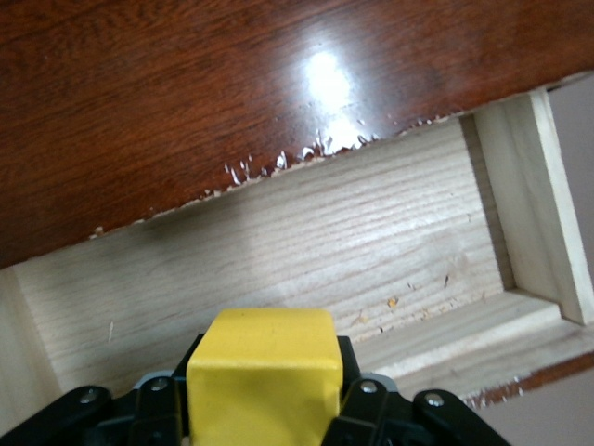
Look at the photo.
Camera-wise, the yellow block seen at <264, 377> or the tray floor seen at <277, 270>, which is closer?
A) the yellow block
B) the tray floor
A
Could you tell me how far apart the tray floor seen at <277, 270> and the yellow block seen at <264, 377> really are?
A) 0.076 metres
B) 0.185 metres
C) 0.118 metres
C
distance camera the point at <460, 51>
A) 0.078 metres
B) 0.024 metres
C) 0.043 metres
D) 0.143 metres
D
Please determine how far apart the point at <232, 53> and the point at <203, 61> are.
0.011 metres.
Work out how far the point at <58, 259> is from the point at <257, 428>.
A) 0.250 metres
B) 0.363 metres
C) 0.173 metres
C
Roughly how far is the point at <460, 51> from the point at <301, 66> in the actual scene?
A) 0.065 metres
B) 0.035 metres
A
